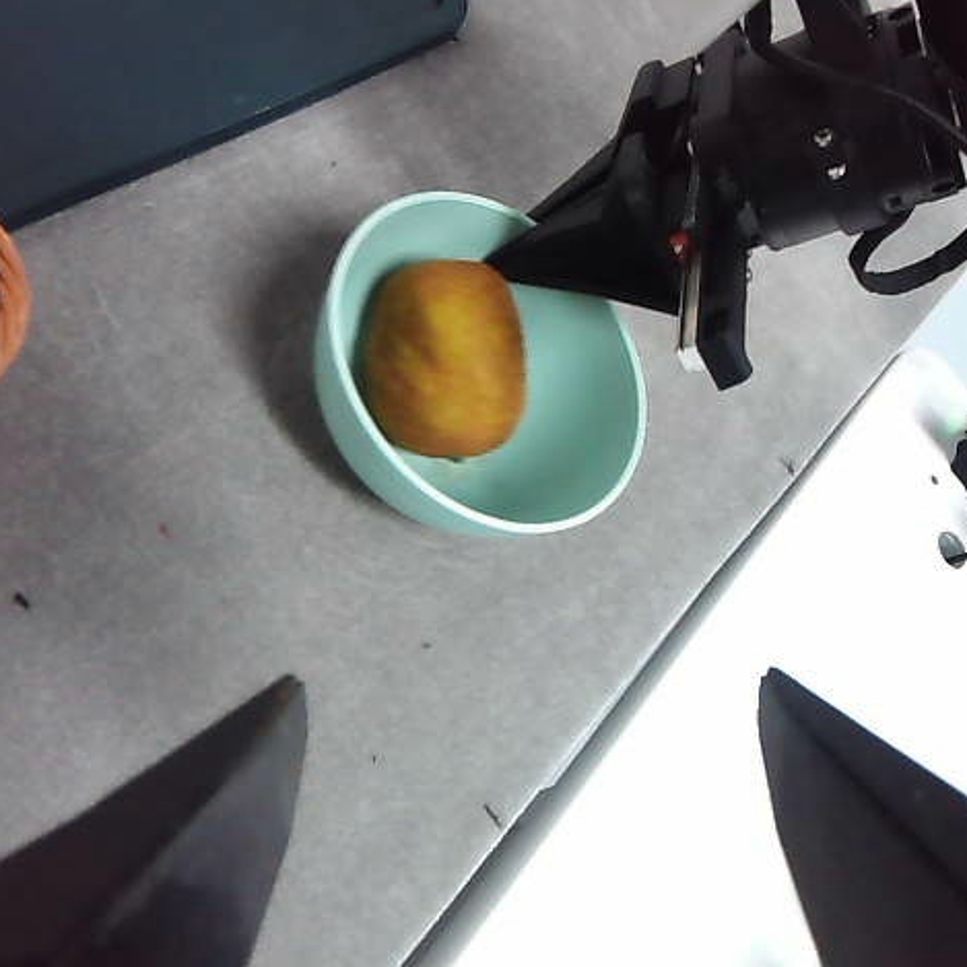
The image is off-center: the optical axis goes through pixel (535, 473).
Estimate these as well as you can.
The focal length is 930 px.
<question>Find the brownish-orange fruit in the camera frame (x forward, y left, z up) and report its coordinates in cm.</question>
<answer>(30.8, 3.0, 4.4)</answer>
